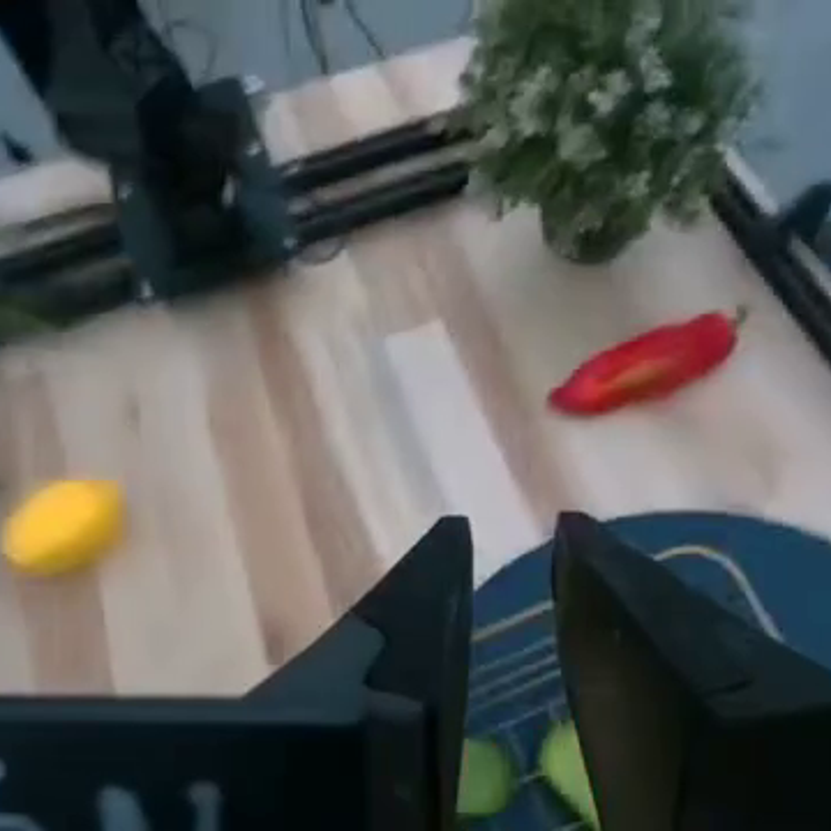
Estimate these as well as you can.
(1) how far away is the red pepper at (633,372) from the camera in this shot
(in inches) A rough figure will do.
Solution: Around 19 inches
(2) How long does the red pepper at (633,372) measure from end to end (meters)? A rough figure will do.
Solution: Around 0.13 meters
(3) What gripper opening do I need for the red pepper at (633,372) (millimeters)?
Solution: Around 41 millimeters
